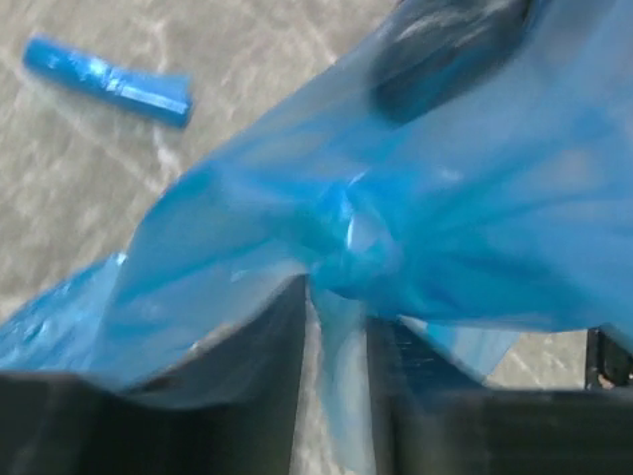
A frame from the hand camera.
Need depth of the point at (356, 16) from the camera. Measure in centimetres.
60.0 cm

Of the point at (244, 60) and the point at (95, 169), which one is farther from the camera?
the point at (244, 60)

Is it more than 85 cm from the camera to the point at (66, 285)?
nope

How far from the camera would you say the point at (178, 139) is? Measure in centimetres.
43.6 cm

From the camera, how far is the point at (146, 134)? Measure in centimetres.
42.7 cm

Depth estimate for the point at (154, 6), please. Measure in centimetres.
49.0 cm

